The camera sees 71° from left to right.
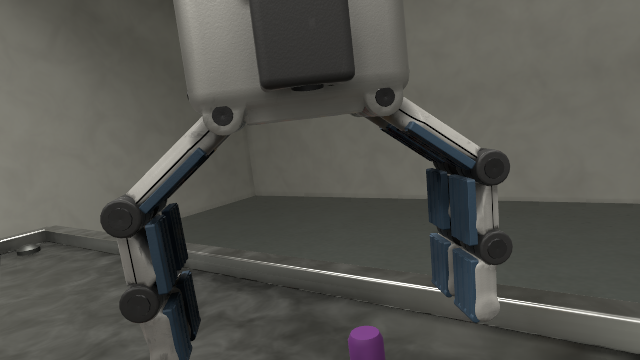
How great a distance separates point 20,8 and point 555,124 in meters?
5.41

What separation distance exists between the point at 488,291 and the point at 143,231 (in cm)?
14.5

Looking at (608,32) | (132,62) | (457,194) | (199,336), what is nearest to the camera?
(457,194)

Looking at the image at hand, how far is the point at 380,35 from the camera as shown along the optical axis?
0.17 meters

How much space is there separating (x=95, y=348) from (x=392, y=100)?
52.8cm

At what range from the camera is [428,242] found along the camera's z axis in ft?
12.04

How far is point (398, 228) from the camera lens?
13.750 ft

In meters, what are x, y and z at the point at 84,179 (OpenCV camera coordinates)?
(-2.625, -0.006, 5.019)

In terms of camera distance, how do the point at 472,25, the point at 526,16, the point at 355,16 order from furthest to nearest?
1. the point at 472,25
2. the point at 526,16
3. the point at 355,16

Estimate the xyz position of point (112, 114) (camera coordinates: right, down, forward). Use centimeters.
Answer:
(-243.0, -76.7, 527.4)

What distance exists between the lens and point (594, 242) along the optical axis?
3.20m

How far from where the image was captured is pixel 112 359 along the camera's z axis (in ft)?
1.67

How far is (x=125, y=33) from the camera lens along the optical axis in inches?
212.81

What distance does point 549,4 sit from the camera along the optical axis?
4147 mm

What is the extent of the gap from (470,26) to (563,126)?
1356 millimetres

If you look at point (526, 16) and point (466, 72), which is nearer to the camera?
point (526, 16)

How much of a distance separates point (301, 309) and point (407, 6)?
496.5cm

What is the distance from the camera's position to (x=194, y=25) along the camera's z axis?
159 mm

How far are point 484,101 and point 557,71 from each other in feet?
2.35

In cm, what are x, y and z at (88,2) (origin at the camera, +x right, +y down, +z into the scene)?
(-260.5, -199.7, 506.6)

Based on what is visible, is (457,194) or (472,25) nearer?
(457,194)

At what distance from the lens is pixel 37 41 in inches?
183.37

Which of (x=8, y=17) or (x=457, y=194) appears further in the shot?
(x=8, y=17)
